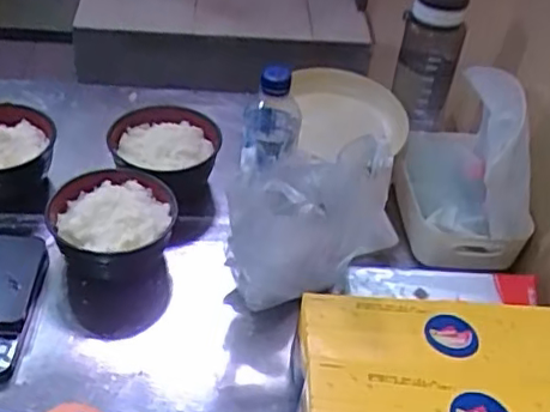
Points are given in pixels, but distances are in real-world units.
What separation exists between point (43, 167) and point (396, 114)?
46.8 cm

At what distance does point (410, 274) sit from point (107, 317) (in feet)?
1.10

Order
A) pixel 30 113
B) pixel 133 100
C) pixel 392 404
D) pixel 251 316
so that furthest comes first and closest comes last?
pixel 133 100 > pixel 30 113 > pixel 251 316 > pixel 392 404

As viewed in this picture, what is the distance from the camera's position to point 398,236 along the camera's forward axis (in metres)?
0.83

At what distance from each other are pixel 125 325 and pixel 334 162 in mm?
276

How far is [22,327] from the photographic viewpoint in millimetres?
679

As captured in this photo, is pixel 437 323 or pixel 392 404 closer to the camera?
pixel 392 404

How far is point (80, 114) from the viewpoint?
985mm

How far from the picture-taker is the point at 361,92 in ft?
3.05

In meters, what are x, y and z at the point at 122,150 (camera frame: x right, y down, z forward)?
(-0.191, -0.070, 0.848)

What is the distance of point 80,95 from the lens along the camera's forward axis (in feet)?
3.31

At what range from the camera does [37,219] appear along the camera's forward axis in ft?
2.60

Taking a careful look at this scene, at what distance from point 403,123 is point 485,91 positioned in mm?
145

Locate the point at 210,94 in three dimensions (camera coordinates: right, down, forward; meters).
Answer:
(-0.101, -0.175, 1.061)

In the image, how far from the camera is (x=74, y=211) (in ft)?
2.48

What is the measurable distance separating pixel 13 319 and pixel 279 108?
355 millimetres

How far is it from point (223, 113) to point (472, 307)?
502mm

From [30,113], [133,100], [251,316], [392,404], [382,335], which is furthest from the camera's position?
[133,100]

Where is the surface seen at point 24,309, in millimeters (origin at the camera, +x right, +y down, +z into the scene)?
(-258, 107, 695)

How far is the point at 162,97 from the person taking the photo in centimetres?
104.5

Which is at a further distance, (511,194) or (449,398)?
(511,194)

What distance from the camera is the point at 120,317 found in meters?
0.71

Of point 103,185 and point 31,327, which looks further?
point 103,185
